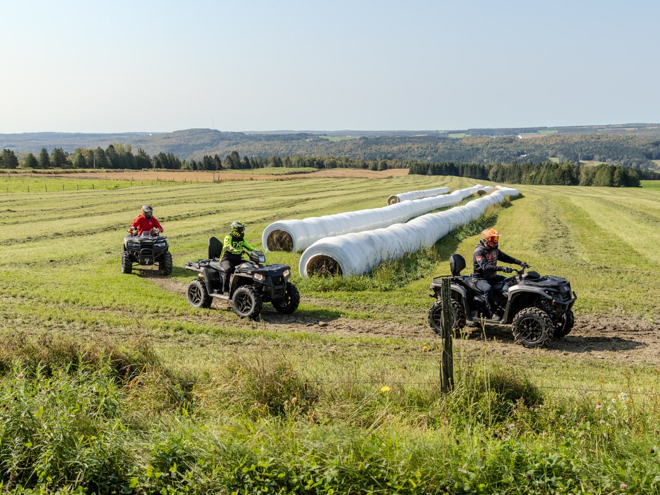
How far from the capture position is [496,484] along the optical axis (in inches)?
186

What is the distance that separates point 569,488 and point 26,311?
1224cm

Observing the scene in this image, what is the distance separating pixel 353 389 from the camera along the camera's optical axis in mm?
6535

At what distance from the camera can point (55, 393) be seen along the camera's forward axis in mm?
6236

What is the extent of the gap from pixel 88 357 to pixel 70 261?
14216 mm

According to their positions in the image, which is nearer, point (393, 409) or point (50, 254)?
point (393, 409)

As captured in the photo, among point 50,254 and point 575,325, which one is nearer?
point 575,325

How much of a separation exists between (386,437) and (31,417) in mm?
3613

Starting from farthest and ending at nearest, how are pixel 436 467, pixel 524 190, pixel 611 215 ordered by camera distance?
pixel 524 190 > pixel 611 215 > pixel 436 467

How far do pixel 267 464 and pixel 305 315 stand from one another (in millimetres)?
8367

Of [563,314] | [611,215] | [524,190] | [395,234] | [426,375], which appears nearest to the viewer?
[426,375]

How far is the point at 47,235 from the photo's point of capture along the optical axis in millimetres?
27823

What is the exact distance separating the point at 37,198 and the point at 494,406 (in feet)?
171

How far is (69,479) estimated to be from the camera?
5.27 meters

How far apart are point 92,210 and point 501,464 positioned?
136 feet

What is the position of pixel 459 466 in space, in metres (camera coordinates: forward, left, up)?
(4.84, -1.13, -1.92)

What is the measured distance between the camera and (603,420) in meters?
5.68

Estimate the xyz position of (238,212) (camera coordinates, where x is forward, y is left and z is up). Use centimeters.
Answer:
(4079, 665, 255)

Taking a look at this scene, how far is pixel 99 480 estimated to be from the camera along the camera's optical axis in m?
5.22

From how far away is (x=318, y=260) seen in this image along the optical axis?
16948mm

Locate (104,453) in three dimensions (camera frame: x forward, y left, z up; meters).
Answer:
(5.39, 2.17, -1.98)

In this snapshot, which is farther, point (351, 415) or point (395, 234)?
point (395, 234)

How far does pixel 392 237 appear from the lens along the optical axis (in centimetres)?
1973
